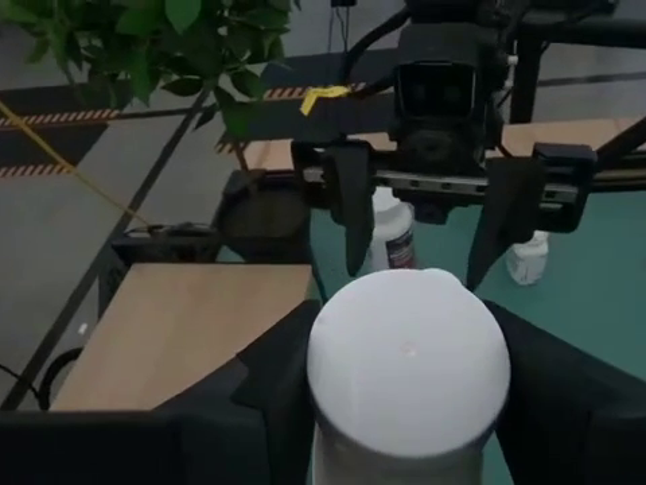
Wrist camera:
camera range to pixel (58,115): 3.1 m
measured depth of pixel (51,341): 1.8 m
distance camera to pixel (18,46): 4.1 m
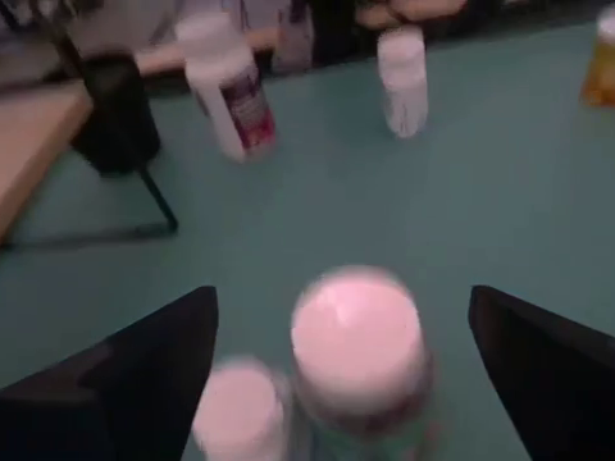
camera range to pixel (206,63): 0.4 m
measured depth of pixel (247,386): 0.2 m
distance camera to pixel (127,176): 0.5 m
